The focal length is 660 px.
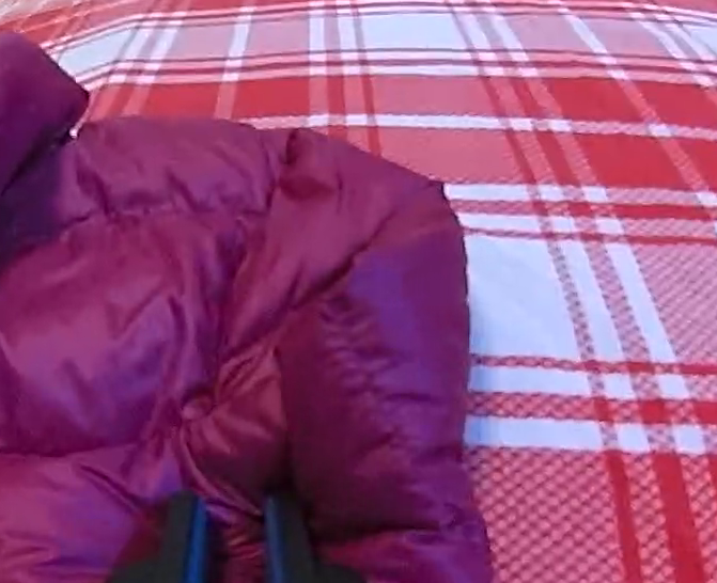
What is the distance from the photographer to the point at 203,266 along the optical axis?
145mm

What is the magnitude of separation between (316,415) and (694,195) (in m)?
0.152

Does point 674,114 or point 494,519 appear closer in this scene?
point 494,519

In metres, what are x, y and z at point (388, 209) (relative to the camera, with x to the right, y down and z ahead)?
(0.007, -0.018, 0.143)

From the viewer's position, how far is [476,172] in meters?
0.207

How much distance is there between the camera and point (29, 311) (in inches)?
5.33

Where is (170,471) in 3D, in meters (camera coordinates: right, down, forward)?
(-0.035, 0.034, 0.117)

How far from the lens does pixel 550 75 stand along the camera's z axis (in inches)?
9.94

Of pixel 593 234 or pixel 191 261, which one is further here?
pixel 593 234

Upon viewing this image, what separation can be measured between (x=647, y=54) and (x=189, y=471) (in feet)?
0.867

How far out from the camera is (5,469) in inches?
4.58

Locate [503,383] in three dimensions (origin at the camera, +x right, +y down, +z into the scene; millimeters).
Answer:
(34, 21, 148)

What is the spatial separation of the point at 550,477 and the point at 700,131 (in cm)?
16.0

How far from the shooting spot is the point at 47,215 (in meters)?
0.159

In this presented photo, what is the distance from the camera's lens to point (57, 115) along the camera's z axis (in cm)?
16.9

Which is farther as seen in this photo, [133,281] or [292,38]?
[292,38]

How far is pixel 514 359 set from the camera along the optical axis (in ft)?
0.503

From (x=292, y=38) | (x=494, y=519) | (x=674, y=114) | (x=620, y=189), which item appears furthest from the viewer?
(x=292, y=38)

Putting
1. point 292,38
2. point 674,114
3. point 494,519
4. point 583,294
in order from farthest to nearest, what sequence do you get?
point 292,38 → point 674,114 → point 583,294 → point 494,519

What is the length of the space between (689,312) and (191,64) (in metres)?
0.234

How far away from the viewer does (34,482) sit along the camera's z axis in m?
0.113

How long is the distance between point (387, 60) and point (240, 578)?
0.225m

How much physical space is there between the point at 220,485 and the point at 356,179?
0.249ft
